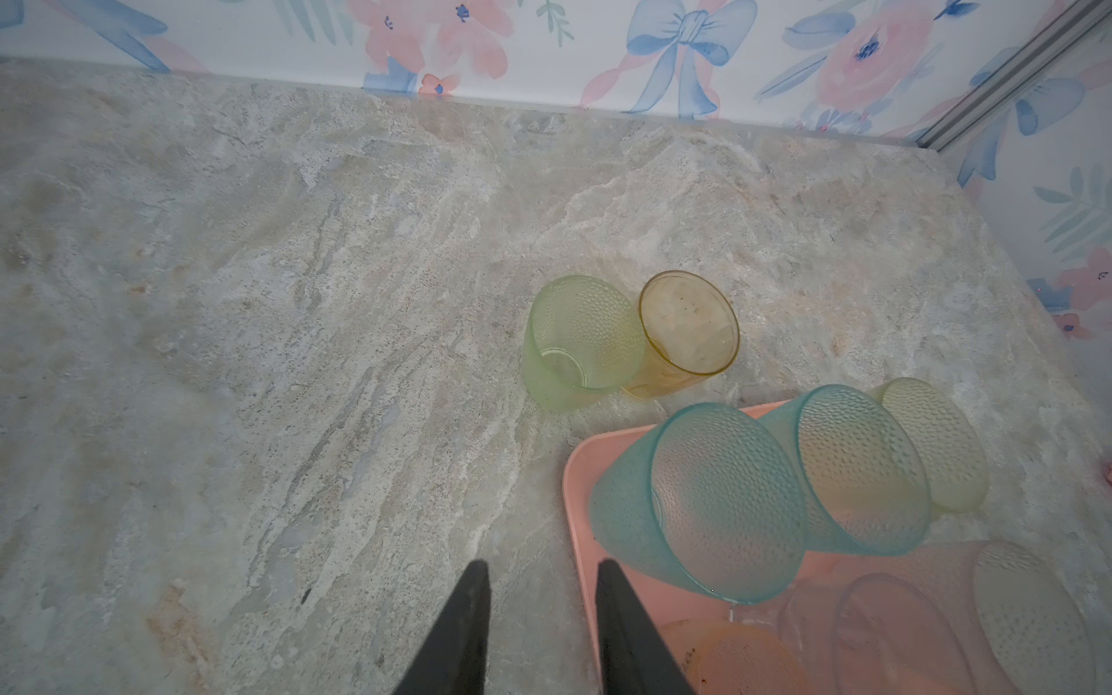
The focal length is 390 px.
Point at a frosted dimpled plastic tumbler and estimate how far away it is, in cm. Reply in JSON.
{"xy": [697, 500], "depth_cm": 17.1}
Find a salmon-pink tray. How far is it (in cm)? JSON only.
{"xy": [669, 604], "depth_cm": 26.0}
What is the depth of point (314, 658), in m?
0.211
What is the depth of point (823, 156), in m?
0.521
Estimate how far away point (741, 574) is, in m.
0.163
